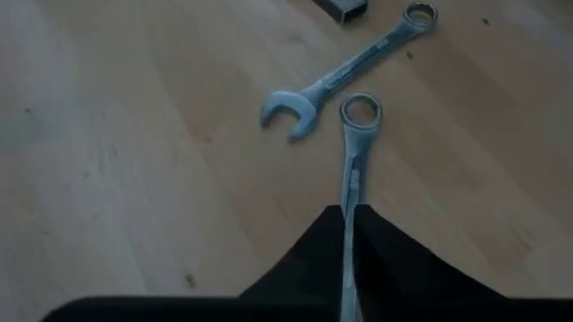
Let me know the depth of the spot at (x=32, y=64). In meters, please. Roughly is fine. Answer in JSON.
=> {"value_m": 0.20}
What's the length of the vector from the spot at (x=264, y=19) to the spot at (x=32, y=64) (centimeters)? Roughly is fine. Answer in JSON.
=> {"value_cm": 13}
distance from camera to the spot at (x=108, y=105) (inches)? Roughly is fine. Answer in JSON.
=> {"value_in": 8}
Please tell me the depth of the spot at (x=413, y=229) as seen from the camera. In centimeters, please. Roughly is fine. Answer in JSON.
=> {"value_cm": 17}
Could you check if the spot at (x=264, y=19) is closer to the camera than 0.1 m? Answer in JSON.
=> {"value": false}
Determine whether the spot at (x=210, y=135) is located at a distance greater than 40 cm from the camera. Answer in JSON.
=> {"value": false}
